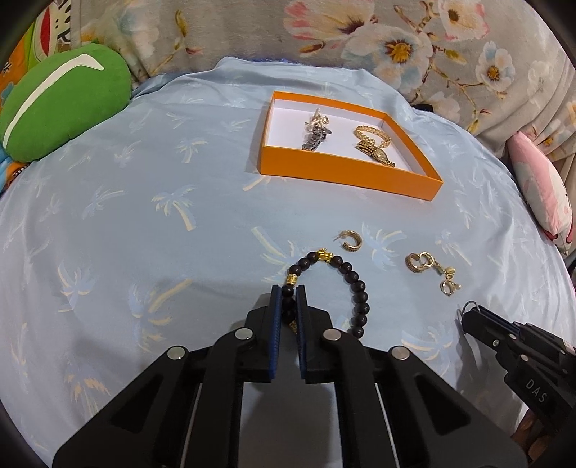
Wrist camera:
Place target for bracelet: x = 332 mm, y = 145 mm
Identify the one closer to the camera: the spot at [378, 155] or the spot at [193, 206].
The spot at [193, 206]

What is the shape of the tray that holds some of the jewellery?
The tray is rectangular with low sides.

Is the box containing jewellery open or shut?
Open at the top.

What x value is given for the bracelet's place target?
The x value given for the place target is 332 mm.

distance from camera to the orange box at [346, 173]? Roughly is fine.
20 cm

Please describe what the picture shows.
A black gripper is positioned over a dark beaded bracelet on a pale blue patterned cloth, with other pieces of jewellery lying nearby and in an orange-sided box, and cushions and floral fabric in the background.

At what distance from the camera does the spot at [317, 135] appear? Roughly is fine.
26 cm

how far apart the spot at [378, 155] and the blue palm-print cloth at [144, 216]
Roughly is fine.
27 cm

